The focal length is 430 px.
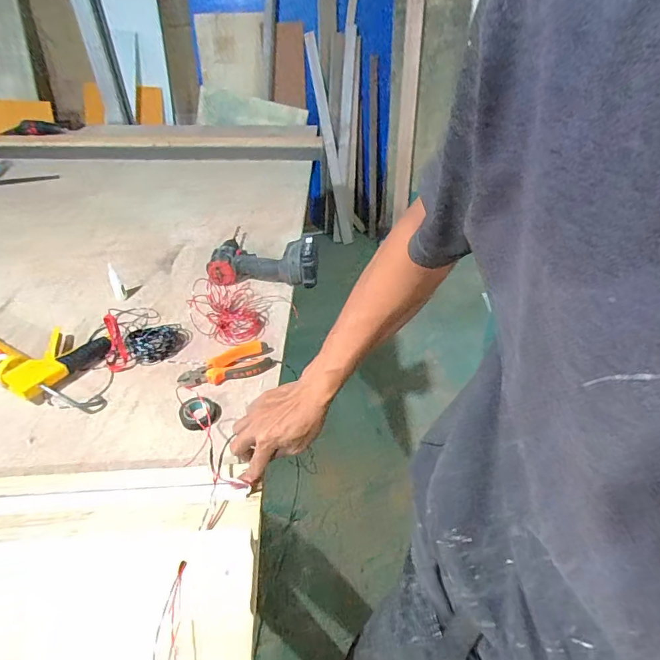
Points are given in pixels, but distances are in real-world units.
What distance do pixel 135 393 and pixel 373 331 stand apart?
44.9cm

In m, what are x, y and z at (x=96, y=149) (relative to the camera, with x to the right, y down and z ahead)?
(-0.953, -0.736, 1.739)

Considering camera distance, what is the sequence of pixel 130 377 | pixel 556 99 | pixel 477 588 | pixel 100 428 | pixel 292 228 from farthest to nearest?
pixel 292 228, pixel 130 377, pixel 100 428, pixel 477 588, pixel 556 99

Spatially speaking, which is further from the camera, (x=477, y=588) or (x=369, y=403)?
(x=369, y=403)

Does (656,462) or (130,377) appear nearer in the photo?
(656,462)

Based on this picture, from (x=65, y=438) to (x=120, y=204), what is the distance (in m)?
0.970

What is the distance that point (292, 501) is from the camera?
152.5 centimetres

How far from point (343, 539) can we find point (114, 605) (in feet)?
3.502

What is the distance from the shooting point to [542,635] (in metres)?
0.277

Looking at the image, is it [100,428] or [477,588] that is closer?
[477,588]

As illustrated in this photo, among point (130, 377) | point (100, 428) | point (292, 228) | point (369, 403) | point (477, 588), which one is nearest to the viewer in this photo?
point (477, 588)

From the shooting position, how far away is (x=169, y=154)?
176.1cm

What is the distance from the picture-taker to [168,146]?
1.798 meters

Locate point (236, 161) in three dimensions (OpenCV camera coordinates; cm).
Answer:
(-37.1, -66.5, 168.9)

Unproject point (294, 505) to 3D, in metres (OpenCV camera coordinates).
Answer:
(-0.127, 0.617, 1.510)

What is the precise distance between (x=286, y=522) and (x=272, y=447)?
1.060m

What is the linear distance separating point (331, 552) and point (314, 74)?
8.317 ft

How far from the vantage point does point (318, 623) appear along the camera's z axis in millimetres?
1212

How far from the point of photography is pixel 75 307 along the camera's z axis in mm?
905

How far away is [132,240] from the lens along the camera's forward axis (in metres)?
1.174

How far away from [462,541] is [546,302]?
0.209 metres

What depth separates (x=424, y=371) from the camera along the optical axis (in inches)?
78.13

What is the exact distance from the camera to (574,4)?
154 millimetres
